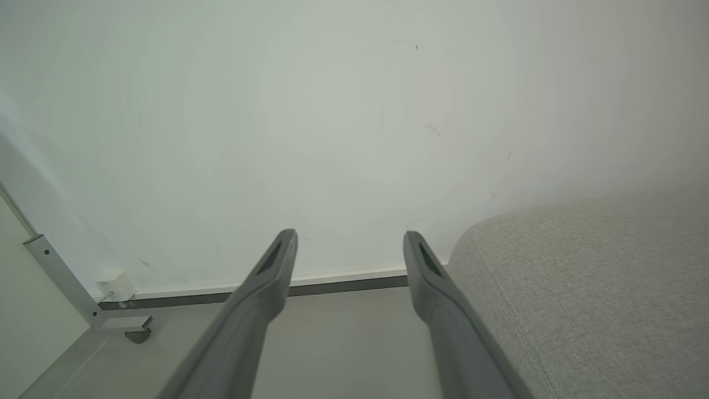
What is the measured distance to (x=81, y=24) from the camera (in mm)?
527

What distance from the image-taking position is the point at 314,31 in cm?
51.0

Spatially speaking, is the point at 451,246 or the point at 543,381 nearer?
the point at 543,381

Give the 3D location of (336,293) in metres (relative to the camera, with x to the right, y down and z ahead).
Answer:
(-0.054, 0.220, 0.820)

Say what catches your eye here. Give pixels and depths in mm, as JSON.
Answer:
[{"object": "seat", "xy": [581, 288], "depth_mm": 252}]

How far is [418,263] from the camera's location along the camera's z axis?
8.8 centimetres

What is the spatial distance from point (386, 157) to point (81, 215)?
0.905 metres

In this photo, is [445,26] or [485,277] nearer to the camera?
[485,277]

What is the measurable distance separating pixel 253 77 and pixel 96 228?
0.692 meters

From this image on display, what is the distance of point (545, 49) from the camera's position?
19.18 inches

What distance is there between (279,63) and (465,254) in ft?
1.664

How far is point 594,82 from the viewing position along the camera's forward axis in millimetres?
503

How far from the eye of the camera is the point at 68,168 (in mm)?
696

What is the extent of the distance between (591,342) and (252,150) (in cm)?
66.2

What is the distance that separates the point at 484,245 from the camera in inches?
14.66

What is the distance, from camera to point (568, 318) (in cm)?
23.6

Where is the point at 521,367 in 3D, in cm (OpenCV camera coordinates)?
(15.2, 13.2, 23.8)

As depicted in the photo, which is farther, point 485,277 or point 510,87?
point 510,87
